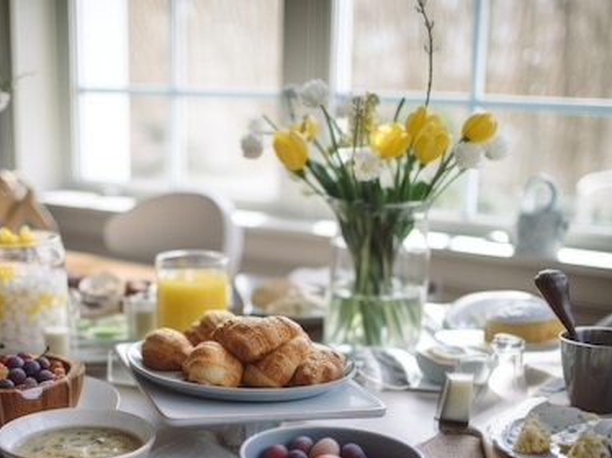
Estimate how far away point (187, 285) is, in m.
1.754
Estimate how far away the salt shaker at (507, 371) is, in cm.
155.4
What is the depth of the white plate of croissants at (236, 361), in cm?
129.8
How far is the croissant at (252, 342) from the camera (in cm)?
130.9
